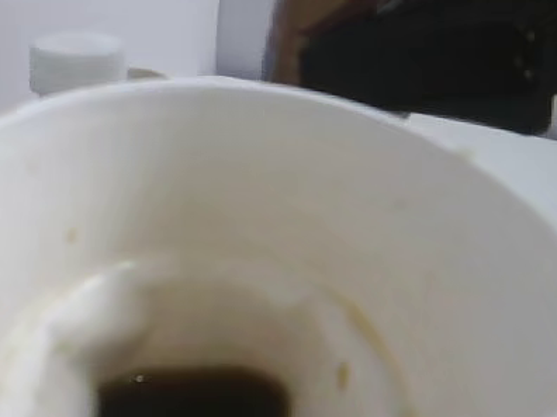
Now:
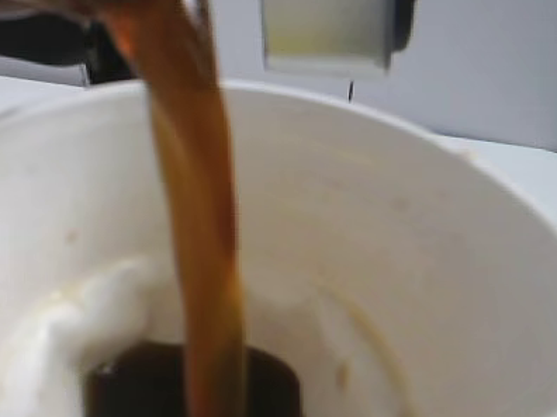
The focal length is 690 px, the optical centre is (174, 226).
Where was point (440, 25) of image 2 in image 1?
out of view
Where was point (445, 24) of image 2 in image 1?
out of view
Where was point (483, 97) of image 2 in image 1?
out of view
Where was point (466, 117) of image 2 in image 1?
out of view
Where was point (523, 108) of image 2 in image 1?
out of view
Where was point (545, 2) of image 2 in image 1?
out of view
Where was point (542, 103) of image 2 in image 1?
out of view
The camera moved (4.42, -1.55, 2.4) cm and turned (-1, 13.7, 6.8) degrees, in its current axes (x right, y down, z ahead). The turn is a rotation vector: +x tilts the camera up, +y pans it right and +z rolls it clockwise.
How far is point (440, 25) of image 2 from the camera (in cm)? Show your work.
Same point in image 1: out of view, so can't triangulate
Estimated depth ≈ 56.2 cm
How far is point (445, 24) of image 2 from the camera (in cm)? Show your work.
Same point in image 1: out of view, so can't triangulate
Estimated depth ≈ 56.1 cm
